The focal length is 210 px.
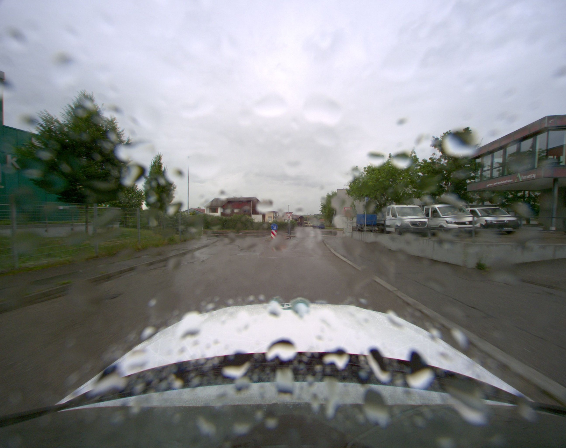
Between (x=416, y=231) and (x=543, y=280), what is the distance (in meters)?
9.08

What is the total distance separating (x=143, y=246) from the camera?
438 inches

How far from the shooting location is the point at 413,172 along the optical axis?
64.3 feet

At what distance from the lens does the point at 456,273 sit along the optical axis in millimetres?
5875

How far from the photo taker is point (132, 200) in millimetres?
27470

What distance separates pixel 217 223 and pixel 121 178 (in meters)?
38.1

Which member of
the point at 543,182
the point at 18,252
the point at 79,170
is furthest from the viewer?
the point at 543,182

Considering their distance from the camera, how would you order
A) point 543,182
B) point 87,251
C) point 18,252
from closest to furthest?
1. point 18,252
2. point 87,251
3. point 543,182

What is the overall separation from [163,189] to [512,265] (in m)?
20.2

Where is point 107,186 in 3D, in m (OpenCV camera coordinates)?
(-9.34, -1.89, 11.06)

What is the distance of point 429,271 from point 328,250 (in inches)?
243

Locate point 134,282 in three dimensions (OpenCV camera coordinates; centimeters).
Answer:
(-410, 158, 569)

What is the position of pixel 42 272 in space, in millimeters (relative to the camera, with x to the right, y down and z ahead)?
(-6967, 1396, 6030)

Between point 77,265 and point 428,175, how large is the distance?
2923 cm

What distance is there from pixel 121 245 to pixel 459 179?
28.8m

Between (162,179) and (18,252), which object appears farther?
(162,179)

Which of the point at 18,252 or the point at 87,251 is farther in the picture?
the point at 87,251

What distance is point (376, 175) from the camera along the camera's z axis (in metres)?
21.0

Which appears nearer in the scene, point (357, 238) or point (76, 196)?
point (76, 196)

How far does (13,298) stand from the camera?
160 inches

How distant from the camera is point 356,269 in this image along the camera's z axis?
7030mm

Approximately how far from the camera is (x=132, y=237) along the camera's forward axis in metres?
14.0

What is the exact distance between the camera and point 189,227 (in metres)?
19.5
